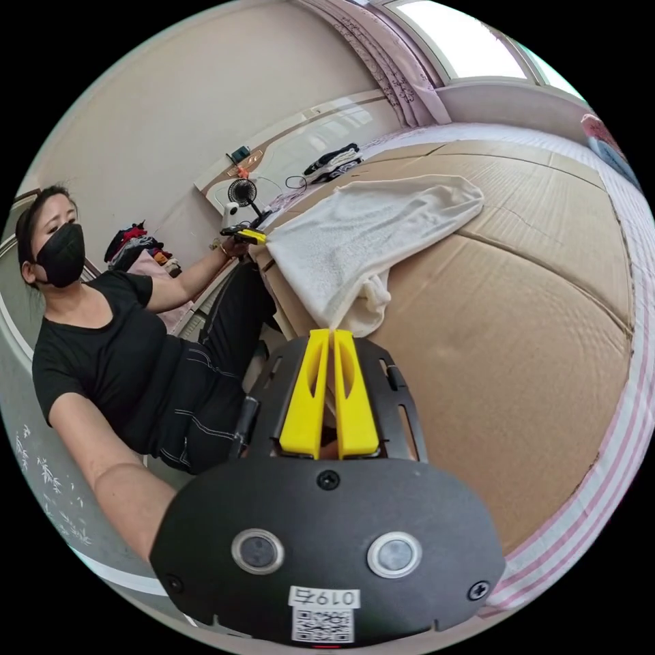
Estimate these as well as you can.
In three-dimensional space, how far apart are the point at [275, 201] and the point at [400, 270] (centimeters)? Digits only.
177.9
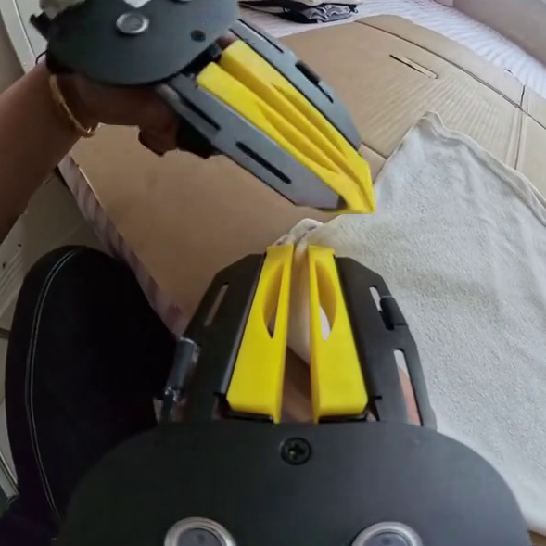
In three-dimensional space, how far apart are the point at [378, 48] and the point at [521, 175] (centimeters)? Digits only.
51.4
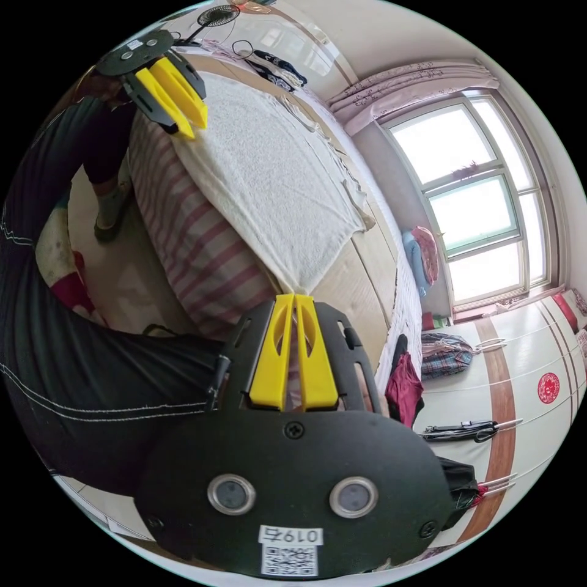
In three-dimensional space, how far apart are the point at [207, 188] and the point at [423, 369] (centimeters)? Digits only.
271.9
